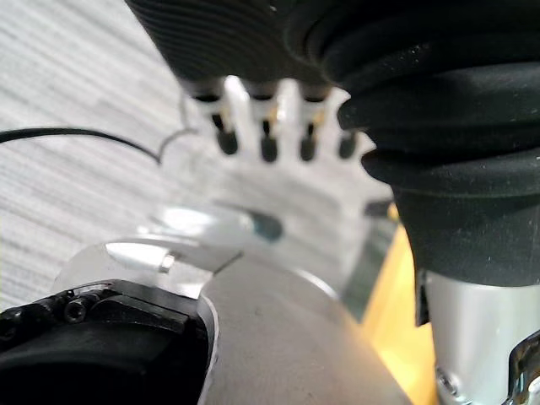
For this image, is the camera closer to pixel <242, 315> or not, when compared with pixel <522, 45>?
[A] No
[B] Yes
[A] No
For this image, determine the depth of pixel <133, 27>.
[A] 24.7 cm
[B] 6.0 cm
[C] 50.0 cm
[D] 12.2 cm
[C] 50.0 cm
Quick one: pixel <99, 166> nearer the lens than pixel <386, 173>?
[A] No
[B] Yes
[A] No
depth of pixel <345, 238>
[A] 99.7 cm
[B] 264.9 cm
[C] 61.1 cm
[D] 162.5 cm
[C] 61.1 cm
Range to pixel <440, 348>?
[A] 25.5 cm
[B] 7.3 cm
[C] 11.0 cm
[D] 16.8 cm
[B] 7.3 cm
